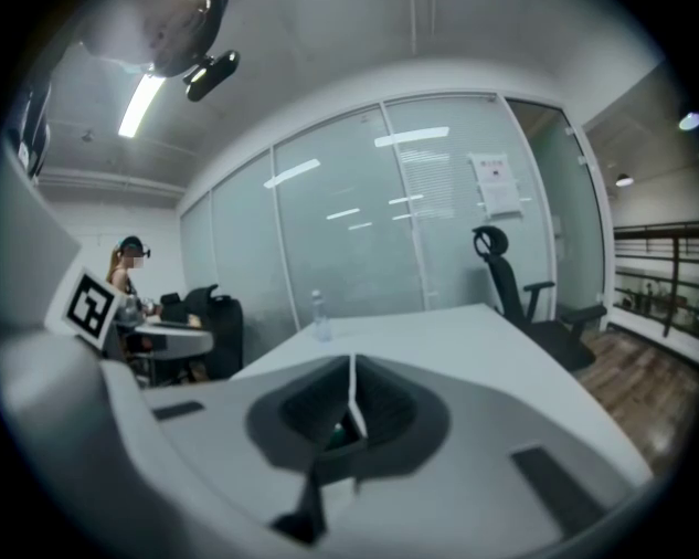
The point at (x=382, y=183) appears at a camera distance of 107.7 cm.
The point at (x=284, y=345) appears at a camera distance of 74.0 cm.
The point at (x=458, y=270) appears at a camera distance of 100.7 cm.
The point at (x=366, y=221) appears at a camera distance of 114.9 cm.
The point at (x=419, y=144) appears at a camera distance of 95.5 cm.
